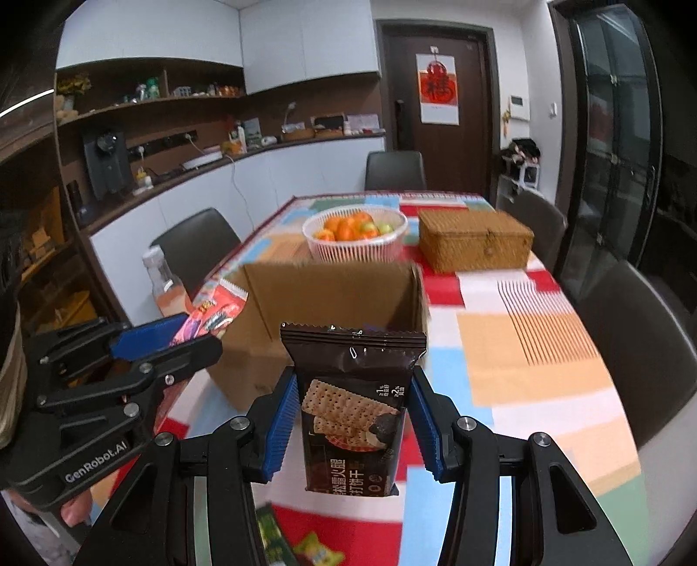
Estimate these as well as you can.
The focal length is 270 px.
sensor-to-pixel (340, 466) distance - 120 mm
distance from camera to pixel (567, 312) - 410 mm
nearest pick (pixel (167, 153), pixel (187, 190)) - Pixel (187, 190)
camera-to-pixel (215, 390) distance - 359 mm
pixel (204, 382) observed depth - 373 mm
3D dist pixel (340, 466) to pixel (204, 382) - 345 mm
